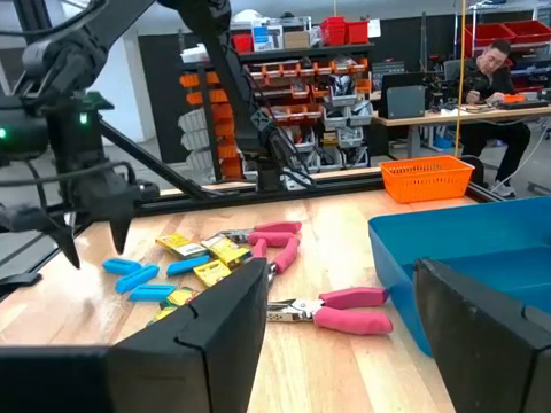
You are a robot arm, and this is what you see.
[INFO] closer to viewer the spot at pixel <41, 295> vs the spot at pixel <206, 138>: the spot at pixel <41, 295>
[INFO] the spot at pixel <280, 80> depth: 228 centimetres
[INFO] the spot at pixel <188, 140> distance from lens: 278 centimetres
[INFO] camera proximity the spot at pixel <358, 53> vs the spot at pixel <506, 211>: the spot at pixel <506, 211>
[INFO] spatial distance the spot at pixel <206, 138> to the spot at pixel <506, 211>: 246 centimetres
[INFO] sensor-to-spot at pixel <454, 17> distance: 434 centimetres
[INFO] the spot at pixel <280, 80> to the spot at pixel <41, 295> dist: 202 centimetres
